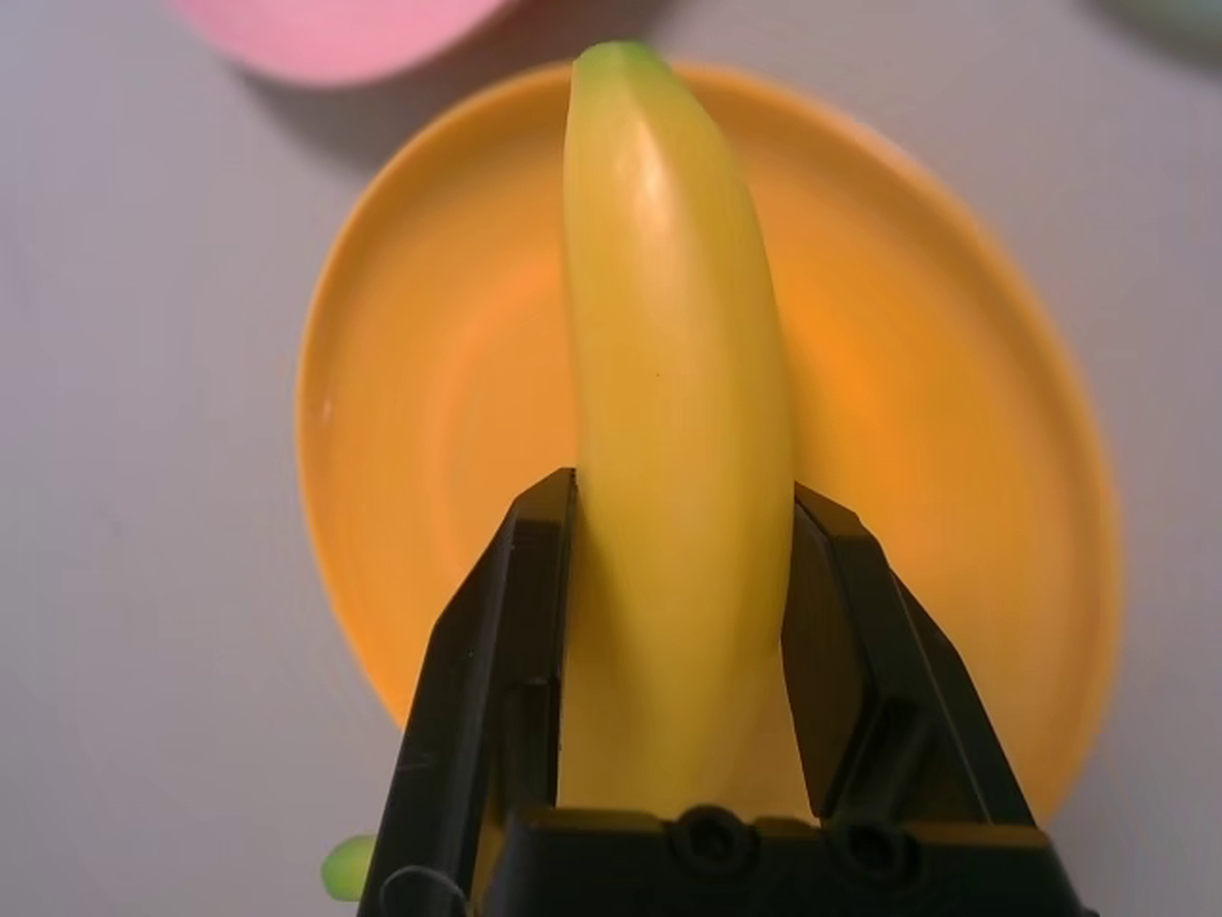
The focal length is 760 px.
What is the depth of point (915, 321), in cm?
13.6
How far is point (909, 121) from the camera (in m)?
0.131
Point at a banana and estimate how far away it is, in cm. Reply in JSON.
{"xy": [684, 453], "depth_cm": 9.7}
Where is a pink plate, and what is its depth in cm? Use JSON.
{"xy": [316, 42], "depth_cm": 18.5}
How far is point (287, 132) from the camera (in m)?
0.207
